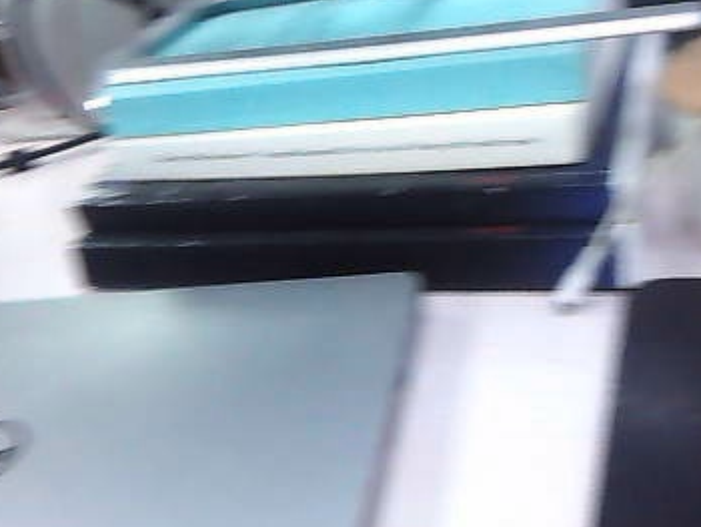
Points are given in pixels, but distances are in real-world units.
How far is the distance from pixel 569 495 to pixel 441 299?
136 millimetres

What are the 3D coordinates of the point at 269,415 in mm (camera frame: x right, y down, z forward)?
(-31, 58, 348)

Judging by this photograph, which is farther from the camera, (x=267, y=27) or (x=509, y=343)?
(x=267, y=27)

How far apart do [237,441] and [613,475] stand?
0.443 feet

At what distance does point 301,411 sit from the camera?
34.7cm

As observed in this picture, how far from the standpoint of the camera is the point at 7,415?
0.382 m

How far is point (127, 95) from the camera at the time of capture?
0.476 metres

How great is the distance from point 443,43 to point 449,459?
200 millimetres

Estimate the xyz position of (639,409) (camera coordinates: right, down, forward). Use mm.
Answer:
(105, 53, 326)

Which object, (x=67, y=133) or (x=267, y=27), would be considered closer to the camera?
(x=267, y=27)

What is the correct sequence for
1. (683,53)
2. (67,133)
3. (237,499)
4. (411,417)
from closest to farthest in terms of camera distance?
1. (237,499)
2. (411,417)
3. (683,53)
4. (67,133)

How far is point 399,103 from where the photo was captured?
1.415 ft

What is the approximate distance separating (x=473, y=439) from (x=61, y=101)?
0.574m

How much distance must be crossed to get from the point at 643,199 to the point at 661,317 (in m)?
0.104

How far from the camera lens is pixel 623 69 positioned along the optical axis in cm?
47.9

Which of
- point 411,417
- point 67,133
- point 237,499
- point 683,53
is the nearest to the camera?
point 237,499

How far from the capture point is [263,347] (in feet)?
1.272

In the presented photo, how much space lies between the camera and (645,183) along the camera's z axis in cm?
46.9

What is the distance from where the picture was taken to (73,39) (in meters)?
0.746

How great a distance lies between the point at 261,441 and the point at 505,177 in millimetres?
164

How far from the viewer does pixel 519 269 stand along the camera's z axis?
15.99 inches

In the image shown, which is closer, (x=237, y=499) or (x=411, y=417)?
(x=237, y=499)

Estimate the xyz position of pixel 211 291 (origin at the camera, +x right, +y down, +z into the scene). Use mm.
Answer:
(-67, 13, 438)
